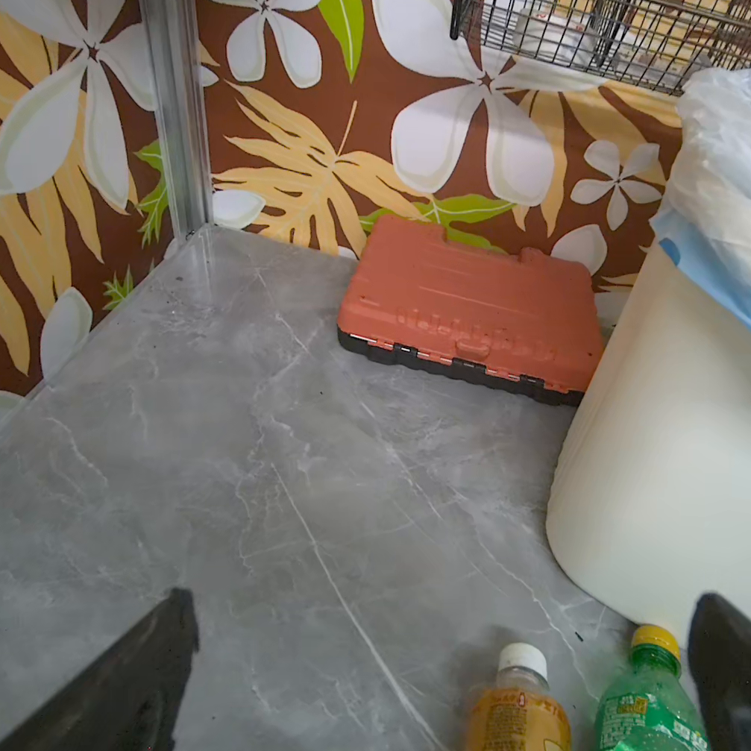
Input: On a round trip from its current spot to the green-labelled bottle seen at 653,750 and back, does the gripper's return leg head left in the camera view? Return JSON.
Output: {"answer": "yes"}
Input: Which side of the green-labelled bottle seen at 653,750 is its far side from the gripper, right or left, as the camera sees it? Return JSON.
Output: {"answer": "right"}
